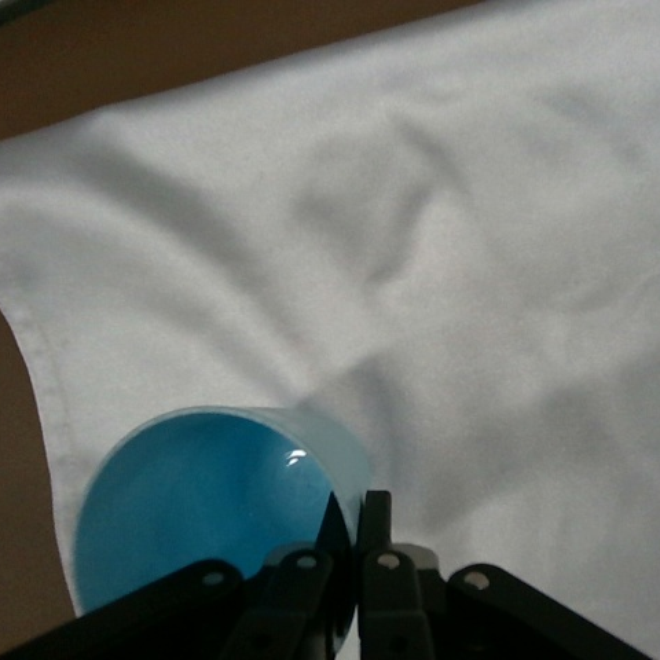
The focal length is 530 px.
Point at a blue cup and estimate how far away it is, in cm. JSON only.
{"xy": [231, 484], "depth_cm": 21.0}
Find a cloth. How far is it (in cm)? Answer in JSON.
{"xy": [516, 237], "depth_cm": 23.6}
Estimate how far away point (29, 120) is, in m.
0.25
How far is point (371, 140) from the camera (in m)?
0.24
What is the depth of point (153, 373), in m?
0.24
